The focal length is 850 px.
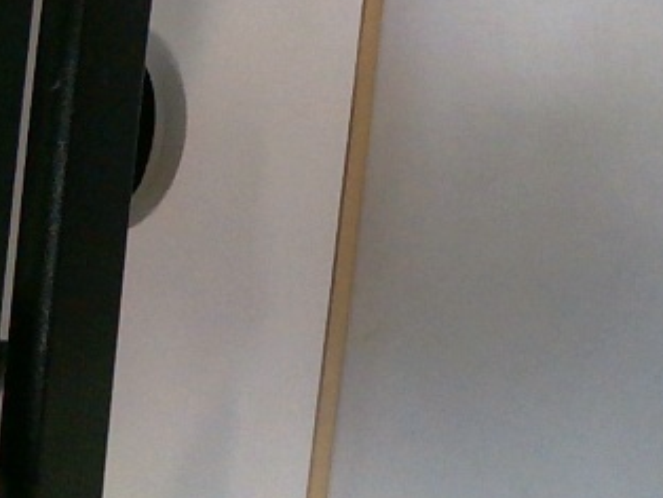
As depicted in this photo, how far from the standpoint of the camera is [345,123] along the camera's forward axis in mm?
259

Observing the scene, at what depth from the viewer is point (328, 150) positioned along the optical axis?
0.830 feet

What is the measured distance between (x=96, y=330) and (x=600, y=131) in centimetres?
17.8

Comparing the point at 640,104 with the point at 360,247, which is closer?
the point at 640,104

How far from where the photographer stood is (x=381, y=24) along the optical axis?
267 mm

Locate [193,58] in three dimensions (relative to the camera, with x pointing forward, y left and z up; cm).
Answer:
(19.3, 3.2, 4.5)

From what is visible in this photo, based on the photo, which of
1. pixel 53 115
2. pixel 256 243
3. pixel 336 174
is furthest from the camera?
pixel 336 174

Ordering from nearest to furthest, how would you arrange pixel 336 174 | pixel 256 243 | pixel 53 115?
1. pixel 53 115
2. pixel 256 243
3. pixel 336 174

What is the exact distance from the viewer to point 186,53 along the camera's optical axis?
191 mm

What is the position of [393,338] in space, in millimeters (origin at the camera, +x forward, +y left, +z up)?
(272, -19, -28)

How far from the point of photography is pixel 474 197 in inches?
10.09

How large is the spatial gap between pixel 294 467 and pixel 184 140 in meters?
0.119

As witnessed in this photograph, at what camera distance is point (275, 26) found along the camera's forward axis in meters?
0.220

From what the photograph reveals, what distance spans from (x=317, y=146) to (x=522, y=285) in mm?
71

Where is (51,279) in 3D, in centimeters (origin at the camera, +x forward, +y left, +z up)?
(9.0, 3.1, -0.3)

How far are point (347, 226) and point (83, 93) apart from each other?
183 mm

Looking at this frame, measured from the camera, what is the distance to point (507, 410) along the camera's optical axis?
0.255 m

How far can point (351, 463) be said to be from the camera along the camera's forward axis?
28.2 cm

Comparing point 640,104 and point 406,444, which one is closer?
point 640,104

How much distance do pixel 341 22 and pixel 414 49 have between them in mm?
28

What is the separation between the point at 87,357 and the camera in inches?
3.79

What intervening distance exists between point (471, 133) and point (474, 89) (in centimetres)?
1.3
